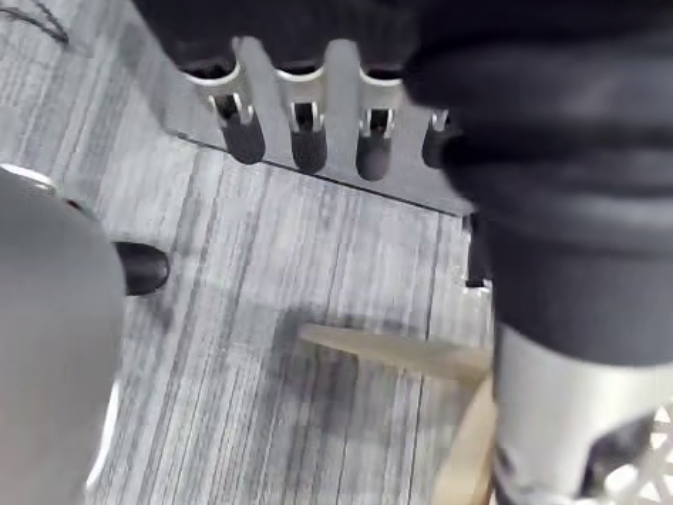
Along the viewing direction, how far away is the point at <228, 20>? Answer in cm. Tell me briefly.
Maybe 8.3 cm.
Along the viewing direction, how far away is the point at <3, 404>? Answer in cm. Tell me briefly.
Maybe 10.9 cm.
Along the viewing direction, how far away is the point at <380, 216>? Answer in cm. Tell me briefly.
Maybe 68.1 cm.
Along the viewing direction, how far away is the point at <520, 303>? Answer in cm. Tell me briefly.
Maybe 6.2 cm.
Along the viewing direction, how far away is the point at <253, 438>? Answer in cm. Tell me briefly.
Maybe 58.0 cm.
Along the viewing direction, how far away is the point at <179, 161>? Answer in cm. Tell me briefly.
Maybe 59.6 cm.
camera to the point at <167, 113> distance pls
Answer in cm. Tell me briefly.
Somewhere near 59.7 cm.
